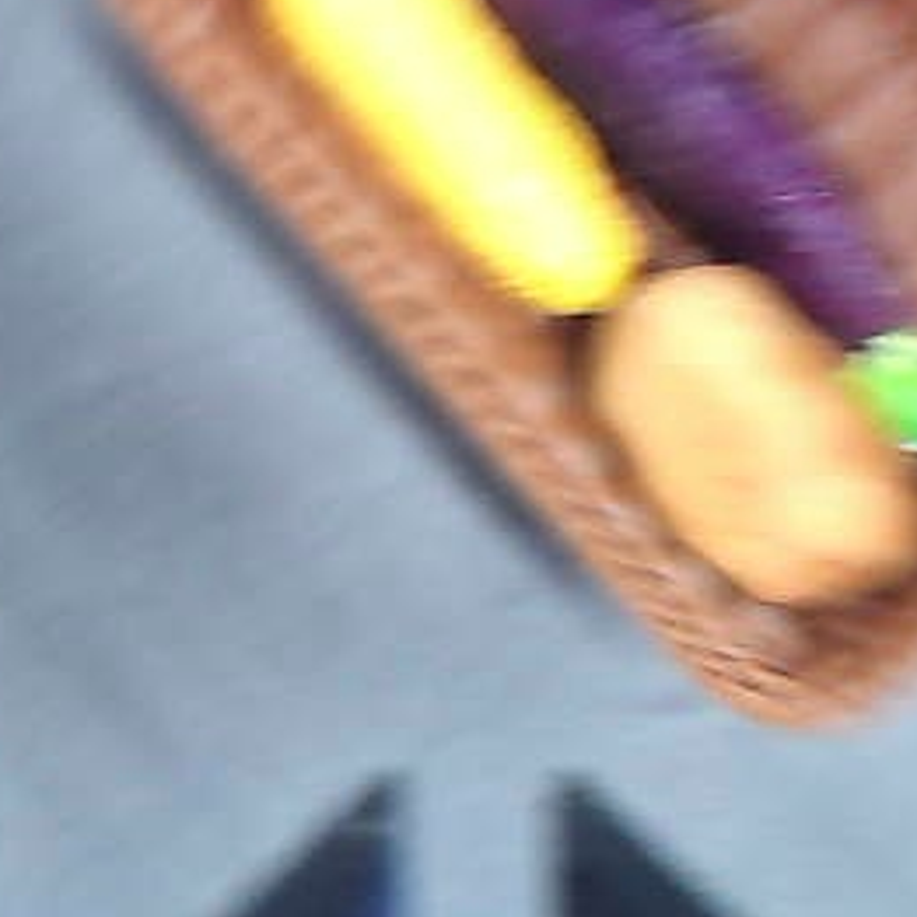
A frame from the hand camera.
For an observer opposite the camera and looking at it, does the eggplant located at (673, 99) appear to the right of the yellow corn cob? Answer in JSON.
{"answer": "no"}
With the gripper at the image centre, which of its sides is less likely to bump the rounded tan-brown potato, left or right? Answer in JSON.
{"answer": "left"}
Suppose the gripper picks items starting from the bottom of the frame and working up. Which of the eggplant or the rounded tan-brown potato does it pick second? Answer in JSON.
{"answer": "the eggplant"}
